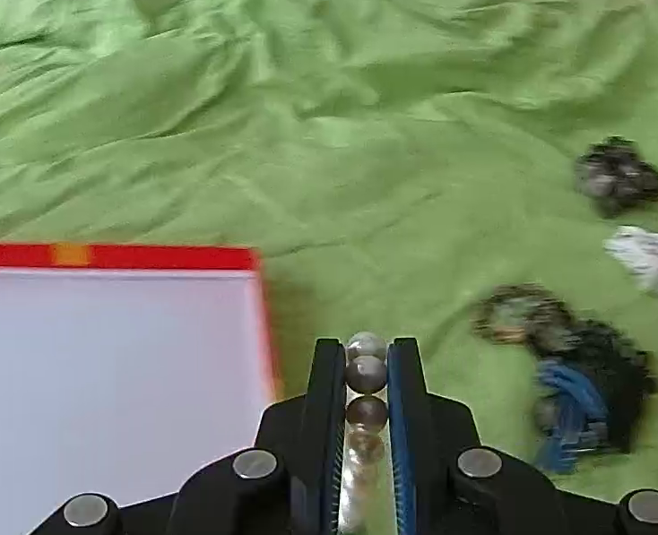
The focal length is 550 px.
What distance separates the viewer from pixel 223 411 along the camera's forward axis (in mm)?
321

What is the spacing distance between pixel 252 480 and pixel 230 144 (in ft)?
1.65

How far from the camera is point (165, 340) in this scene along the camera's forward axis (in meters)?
0.35

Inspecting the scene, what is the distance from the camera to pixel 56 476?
0.27 m

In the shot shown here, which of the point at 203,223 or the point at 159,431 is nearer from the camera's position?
the point at 159,431

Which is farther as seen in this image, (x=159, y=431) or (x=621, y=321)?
(x=621, y=321)

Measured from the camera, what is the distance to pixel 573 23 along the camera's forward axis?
57.5 centimetres

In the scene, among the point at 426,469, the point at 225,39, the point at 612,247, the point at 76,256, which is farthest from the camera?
the point at 225,39

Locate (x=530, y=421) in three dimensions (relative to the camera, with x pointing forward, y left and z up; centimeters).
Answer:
(33.5, -12.9, -10.3)

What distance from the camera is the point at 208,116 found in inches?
22.41

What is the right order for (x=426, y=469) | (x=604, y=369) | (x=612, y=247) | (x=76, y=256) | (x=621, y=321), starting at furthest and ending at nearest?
(x=612, y=247) > (x=621, y=321) > (x=76, y=256) > (x=604, y=369) > (x=426, y=469)

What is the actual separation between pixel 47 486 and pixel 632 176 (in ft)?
1.87

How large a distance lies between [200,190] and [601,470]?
0.40 m

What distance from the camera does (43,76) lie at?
0.53m

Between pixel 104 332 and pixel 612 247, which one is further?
pixel 612 247

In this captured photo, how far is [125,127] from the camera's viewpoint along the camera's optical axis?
1.727 feet

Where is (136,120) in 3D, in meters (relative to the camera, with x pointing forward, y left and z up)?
(0.533, 0.201, 0.148)

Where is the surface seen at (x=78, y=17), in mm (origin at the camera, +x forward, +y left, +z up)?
(581, 315, 298)

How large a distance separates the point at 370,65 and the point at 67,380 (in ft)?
1.46

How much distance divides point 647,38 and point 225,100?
0.54 metres

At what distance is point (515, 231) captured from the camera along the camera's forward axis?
1.583 feet

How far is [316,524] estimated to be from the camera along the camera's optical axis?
7.3 centimetres

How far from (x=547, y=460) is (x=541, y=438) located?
0.02 m
